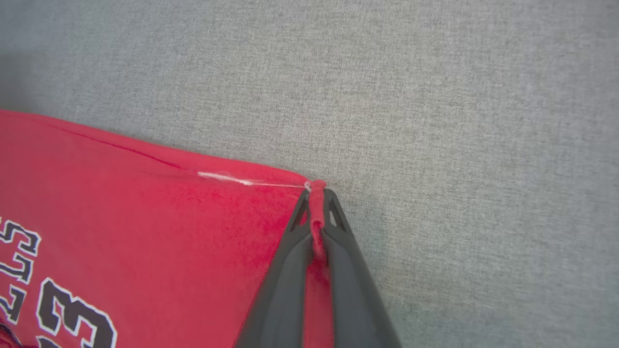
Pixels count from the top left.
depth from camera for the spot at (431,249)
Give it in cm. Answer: 12.3 cm.
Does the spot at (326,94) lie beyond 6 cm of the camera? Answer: Yes.
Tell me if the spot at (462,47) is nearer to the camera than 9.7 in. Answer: Yes.
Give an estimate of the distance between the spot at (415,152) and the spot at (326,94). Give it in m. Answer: 0.061 m.
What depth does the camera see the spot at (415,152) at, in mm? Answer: 130 mm.
